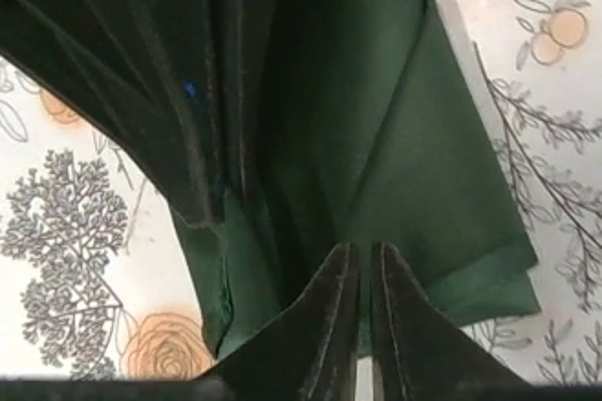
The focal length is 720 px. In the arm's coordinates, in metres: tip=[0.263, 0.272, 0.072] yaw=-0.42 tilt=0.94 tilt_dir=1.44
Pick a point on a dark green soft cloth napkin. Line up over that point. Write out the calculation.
Dark green soft cloth napkin: pixel (376, 151)
Spot straight below the gripper: (430, 242)
Offset right in the image ≈ -0.014 m
Offset up in the image ≈ 0.024 m
Image right, in the arm's axes = (cos(yaw), sin(yaw)) = (cos(-0.42), sin(-0.42)) = (0.913, -0.408)
Image up, in the arm's axes = (-sin(yaw), cos(yaw)) = (0.408, 0.913)
Move = offset right × image right + offset up × image up = -0.014 × (0.913, -0.408) + 0.024 × (0.408, 0.913) = (-0.003, 0.028) m
Target = tip + move = (0.263, 0.272) + (-0.003, 0.028) = (0.260, 0.300) m
Distance to move = √((-0.003)² + 0.028²) = 0.028 m
Lined up to begin with (within 0.02 m)? 0.028 ≥ 0.02, so no
